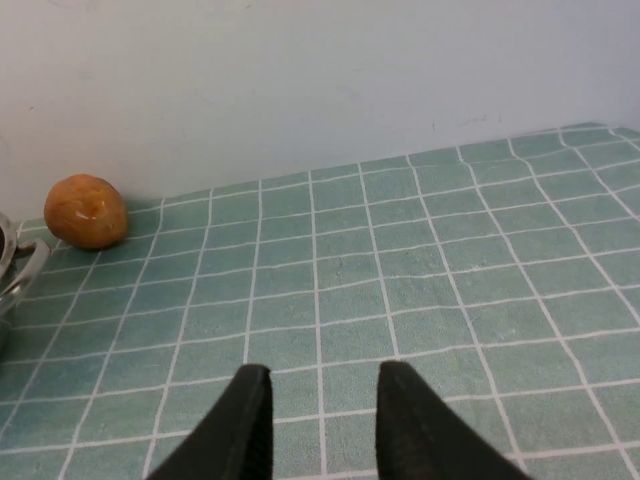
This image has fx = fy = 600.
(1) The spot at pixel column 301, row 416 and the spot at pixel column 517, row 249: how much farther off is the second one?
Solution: The range offset of the spot at pixel column 517, row 249 beyond the spot at pixel column 301, row 416 is 9.6 centimetres.
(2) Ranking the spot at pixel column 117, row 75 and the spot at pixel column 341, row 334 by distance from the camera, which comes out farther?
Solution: Measured from the camera, the farther of the spot at pixel column 117, row 75 and the spot at pixel column 341, row 334 is the spot at pixel column 117, row 75.
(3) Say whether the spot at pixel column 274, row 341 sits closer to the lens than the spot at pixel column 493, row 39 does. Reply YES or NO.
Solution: YES
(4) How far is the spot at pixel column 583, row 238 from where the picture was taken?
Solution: Seen from the camera, the spot at pixel column 583, row 238 lies at a depth of 40.6 centimetres.
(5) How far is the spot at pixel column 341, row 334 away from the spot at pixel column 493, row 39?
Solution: The spot at pixel column 493, row 39 lies at a distance from the spot at pixel column 341, row 334 of about 28.3 centimetres.
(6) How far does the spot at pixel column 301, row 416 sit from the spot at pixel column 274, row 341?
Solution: The direct distance between the spot at pixel column 274, row 341 and the spot at pixel column 301, row 416 works out to 6.4 centimetres.
